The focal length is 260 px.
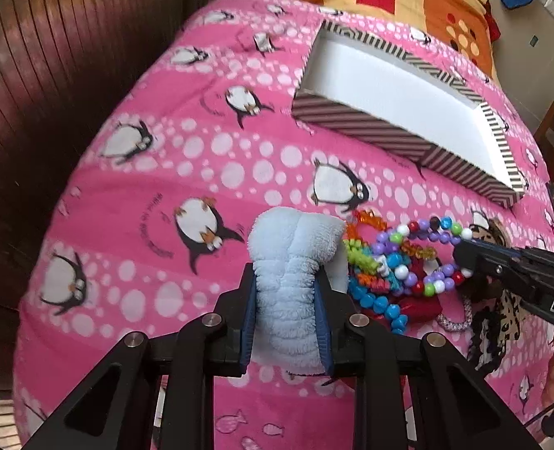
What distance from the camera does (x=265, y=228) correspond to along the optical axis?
11.7cm

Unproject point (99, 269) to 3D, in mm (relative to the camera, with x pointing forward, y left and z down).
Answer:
(148, 125, 33)

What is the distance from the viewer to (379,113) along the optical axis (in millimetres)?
267

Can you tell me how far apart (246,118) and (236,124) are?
0.012 metres

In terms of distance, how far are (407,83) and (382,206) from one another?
256mm

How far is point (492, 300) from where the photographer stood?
18.3 cm

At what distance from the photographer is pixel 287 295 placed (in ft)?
0.327

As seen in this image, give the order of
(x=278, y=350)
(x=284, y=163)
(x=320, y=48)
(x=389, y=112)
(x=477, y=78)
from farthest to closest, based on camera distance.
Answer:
1. (x=477, y=78)
2. (x=320, y=48)
3. (x=389, y=112)
4. (x=284, y=163)
5. (x=278, y=350)

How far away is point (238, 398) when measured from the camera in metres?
0.133

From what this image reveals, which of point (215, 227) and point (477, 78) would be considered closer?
point (215, 227)

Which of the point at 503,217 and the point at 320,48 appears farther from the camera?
the point at 320,48

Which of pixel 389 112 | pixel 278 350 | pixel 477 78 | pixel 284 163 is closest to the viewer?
pixel 278 350

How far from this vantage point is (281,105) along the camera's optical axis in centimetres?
24.4

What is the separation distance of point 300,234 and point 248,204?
8.9 centimetres

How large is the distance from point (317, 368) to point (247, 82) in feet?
0.890

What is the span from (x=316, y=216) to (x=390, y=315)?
0.084 m

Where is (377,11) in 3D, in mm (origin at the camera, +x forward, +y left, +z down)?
(366, -210, -444)

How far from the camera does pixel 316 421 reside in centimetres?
13.2

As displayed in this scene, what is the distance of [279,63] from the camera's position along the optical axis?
0.281 meters

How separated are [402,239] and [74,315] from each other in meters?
0.234

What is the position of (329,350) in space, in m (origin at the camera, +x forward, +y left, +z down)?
(0.071, -0.016, 0.039)

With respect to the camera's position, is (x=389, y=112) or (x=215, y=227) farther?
(x=389, y=112)

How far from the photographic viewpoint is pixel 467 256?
0.458ft
